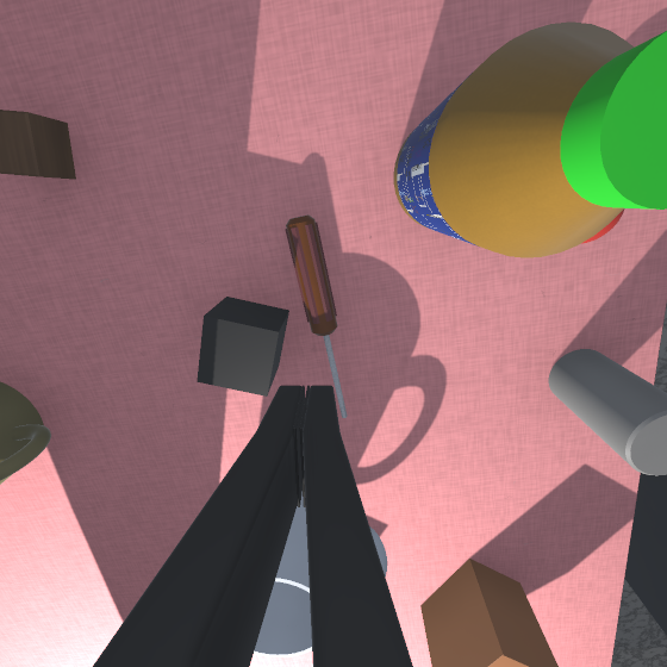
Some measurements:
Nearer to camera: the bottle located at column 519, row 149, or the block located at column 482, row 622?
the bottle
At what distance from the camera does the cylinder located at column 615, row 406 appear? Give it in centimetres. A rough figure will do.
~20 centimetres
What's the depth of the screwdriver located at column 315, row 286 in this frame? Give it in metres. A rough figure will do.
~0.22 metres
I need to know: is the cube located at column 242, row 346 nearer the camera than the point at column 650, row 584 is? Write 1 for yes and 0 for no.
1
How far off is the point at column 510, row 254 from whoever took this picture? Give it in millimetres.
~119 millimetres
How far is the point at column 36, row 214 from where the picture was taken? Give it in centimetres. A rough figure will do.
~23 centimetres
